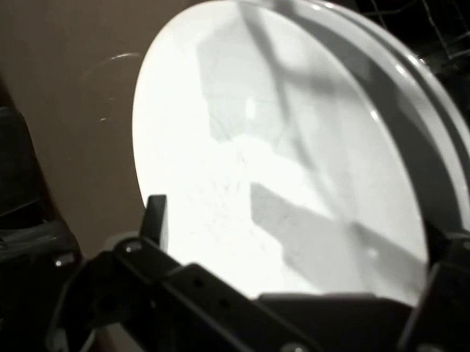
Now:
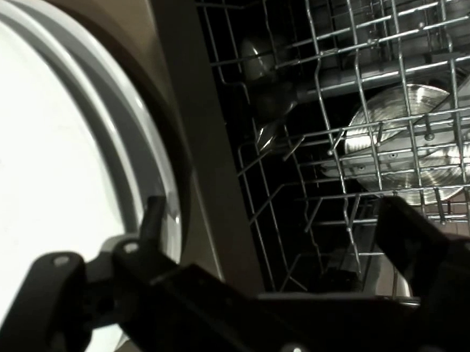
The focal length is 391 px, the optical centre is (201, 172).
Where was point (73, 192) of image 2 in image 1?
[262, 181]
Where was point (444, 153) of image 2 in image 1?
out of view
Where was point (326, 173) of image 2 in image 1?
out of view
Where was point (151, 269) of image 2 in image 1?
on the gripper
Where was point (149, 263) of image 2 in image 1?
on the gripper
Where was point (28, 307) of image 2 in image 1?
on the gripper
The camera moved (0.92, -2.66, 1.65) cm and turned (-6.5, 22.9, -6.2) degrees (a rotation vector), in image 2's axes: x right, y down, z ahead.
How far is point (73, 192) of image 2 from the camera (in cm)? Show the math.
Match in image 1: (262, 181)
Lens distortion: small
Without the rotation = (262, 181) rotated by (6.5, -22.9, 6.2) degrees = (104, 134)
Disparity in y = 134 - 192 = -58 px
Pixels from centre = 134 - 172 = -38 px
Depth = (focal length · move down - pixels from centre · move ahead) / disparity = (391 · (-2.66) - (-38) · 1.65) / (-58) = (-1040.06 - (-62.7)) / (-58) = -977.36 / (-58) = 16.9 cm
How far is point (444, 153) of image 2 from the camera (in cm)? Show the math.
Match in image 1: out of view, so can't triangulate
Estimated depth ≈ 44.7 cm
